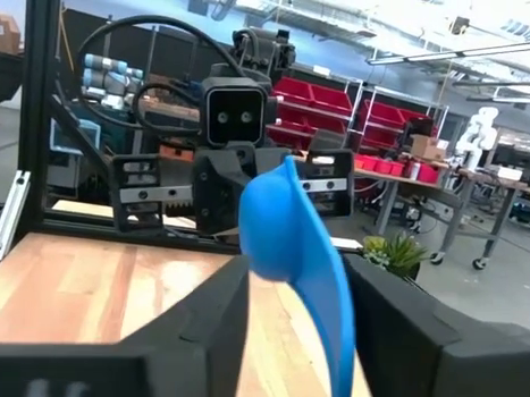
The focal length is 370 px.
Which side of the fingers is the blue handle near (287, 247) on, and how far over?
left: 0.2 centimeters
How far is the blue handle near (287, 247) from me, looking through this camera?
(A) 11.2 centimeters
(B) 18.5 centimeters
A
